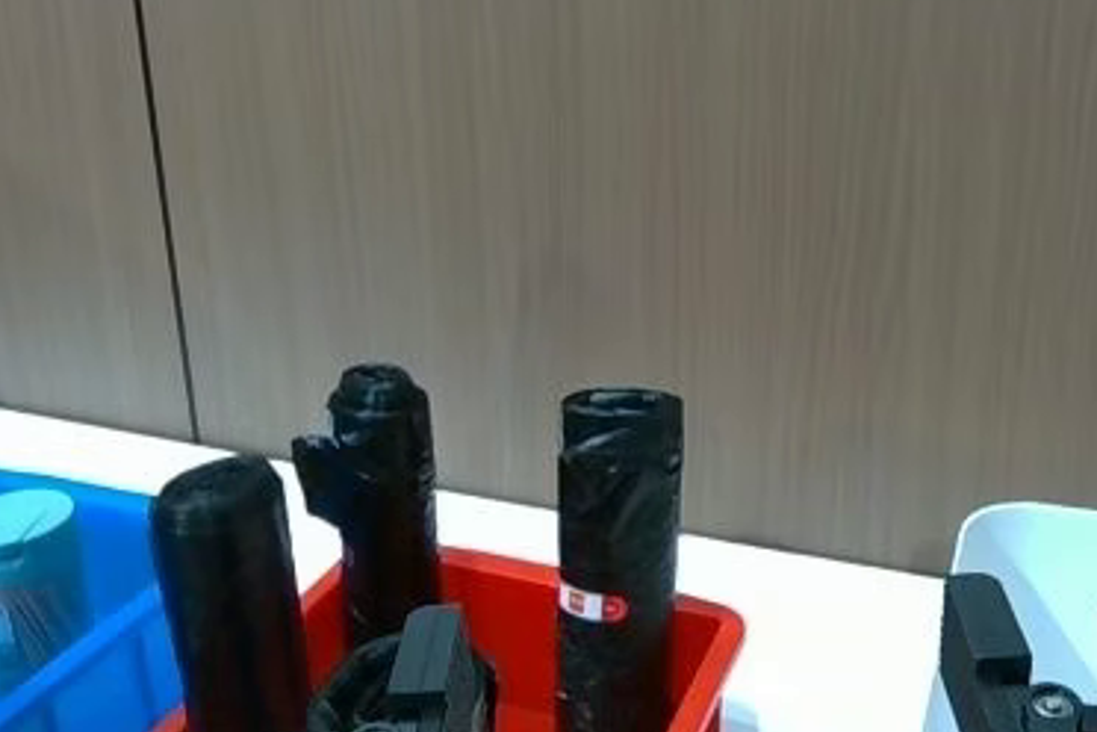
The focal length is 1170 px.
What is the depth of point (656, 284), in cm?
62.1
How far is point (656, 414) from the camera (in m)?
0.42
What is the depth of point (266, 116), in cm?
66.2
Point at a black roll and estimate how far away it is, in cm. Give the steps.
Pixel: (620, 435)
Endpoints: (563, 601), (672, 602)
Span in pixels = √((672 − 563)² + (602 − 601)²) = 109 px
True span ≈ 4.1 cm
Distance from the camera = focal length × true span / span in pixels = 1170 × 4.1 / 109 = 44.0 cm
